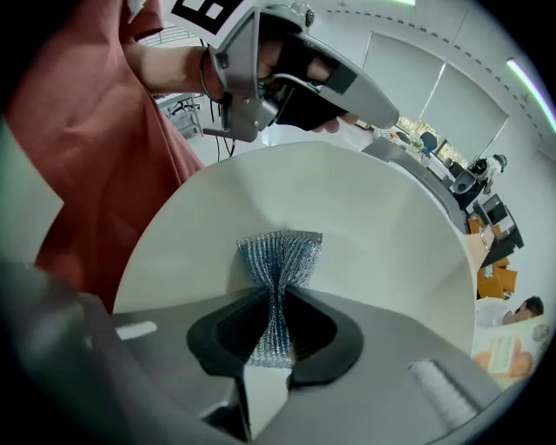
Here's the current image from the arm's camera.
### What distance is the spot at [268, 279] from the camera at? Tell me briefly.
The spot at [268, 279] appears at a camera distance of 10.5 cm.

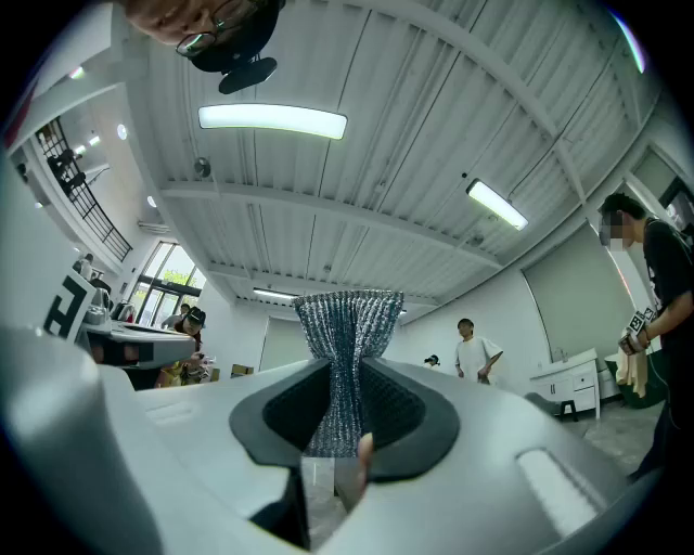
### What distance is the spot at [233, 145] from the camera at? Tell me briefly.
The spot at [233, 145] appears at a camera distance of 115.5 cm.

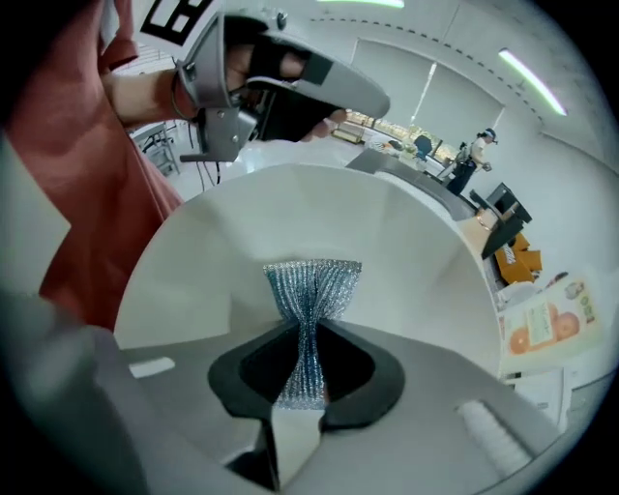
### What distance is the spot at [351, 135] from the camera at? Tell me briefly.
The spot at [351, 135] appears at a camera distance of 292.5 cm.

